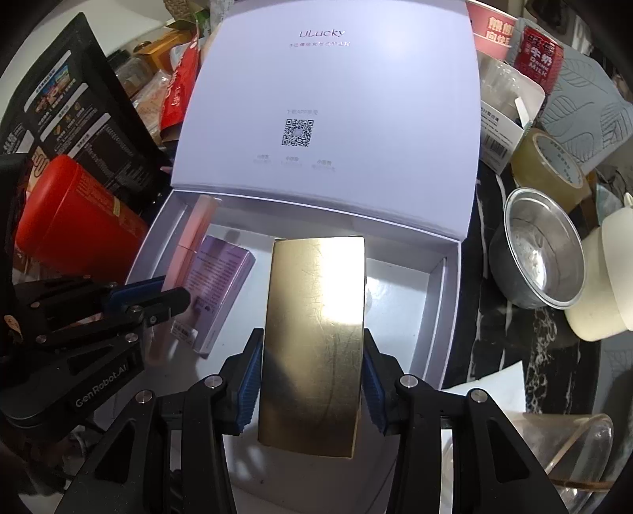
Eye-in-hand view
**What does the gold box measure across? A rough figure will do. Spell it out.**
Four centimetres.

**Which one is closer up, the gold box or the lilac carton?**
The gold box.

